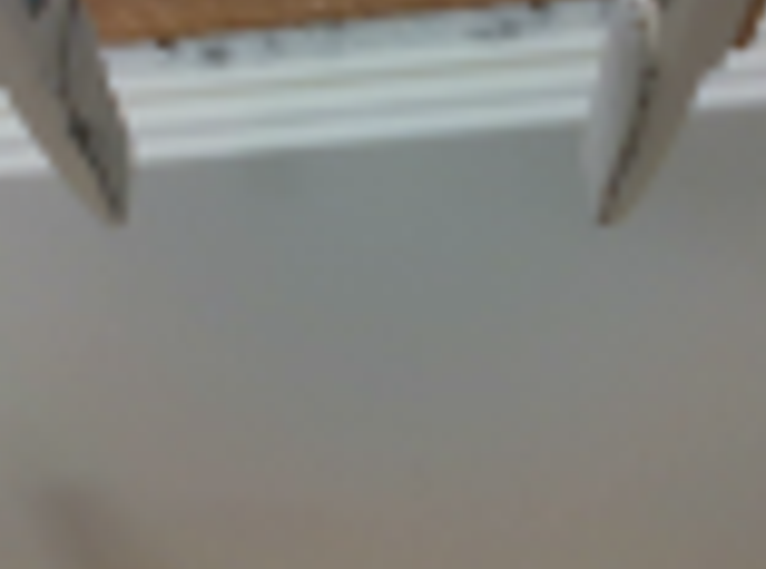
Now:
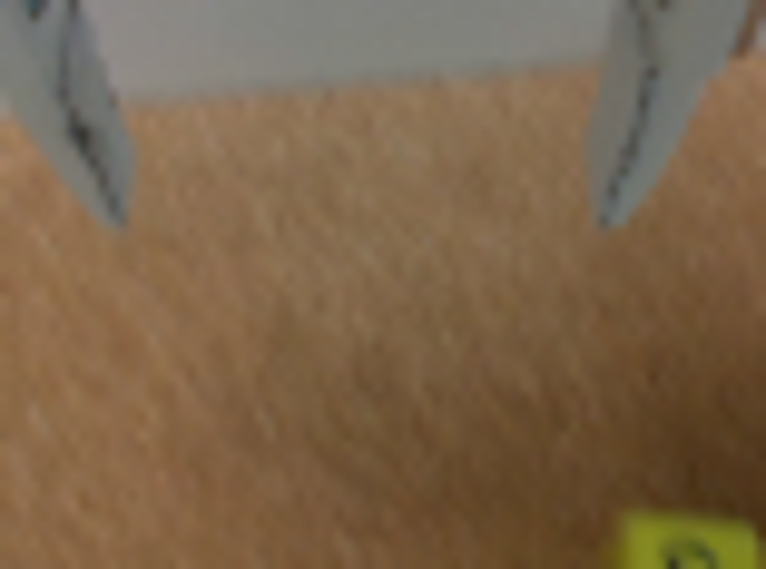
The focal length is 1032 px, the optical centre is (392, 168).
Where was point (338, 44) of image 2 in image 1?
out of view
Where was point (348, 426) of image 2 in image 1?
out of view
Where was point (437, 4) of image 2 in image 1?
out of view
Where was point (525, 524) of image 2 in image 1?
out of view
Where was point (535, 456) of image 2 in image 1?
out of view
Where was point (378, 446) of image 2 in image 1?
out of view
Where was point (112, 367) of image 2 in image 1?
out of view
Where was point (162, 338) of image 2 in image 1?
out of view
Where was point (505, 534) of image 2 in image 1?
out of view
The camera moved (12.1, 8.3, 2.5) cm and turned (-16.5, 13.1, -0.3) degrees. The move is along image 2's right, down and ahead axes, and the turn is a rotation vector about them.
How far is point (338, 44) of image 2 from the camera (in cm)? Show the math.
Same point in image 1: out of view, so can't triangulate
Depth ≈ 38.0 cm
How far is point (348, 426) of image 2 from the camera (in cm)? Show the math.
Same point in image 1: out of view, so can't triangulate
Depth ≈ 32.1 cm
